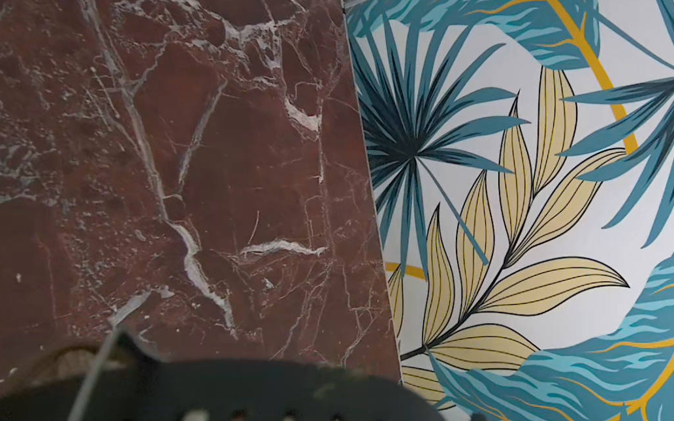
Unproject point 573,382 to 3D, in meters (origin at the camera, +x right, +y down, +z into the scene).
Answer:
(0.337, 0.234, 0.580)

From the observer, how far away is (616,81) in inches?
20.00

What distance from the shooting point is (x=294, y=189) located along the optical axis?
1.739ft

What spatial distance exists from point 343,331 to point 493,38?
0.436 metres

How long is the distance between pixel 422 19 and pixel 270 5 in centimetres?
25.3

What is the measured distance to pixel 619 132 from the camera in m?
0.511

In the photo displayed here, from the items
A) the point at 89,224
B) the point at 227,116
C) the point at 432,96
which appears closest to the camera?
the point at 89,224

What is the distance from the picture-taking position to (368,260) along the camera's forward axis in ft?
2.080

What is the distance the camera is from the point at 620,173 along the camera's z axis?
514mm

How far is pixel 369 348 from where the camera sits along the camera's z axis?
0.612m

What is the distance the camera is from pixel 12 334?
1.055 feet

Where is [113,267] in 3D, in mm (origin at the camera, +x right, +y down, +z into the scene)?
(-152, 37, 371)

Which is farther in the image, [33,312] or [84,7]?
[84,7]

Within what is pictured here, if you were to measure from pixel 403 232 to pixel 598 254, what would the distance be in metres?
0.305

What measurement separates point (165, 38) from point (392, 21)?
389 mm

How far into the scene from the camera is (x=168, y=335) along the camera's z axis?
1.299 feet

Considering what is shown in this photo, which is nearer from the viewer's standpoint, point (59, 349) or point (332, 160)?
point (59, 349)

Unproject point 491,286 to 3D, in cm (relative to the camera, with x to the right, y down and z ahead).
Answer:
(23.5, 10.9, 63.9)

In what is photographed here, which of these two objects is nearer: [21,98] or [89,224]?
[21,98]

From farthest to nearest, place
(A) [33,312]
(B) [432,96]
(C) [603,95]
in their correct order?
1. (B) [432,96]
2. (C) [603,95]
3. (A) [33,312]

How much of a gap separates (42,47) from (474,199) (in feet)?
1.650

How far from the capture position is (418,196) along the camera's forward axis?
0.698 m

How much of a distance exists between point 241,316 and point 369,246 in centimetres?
23.7
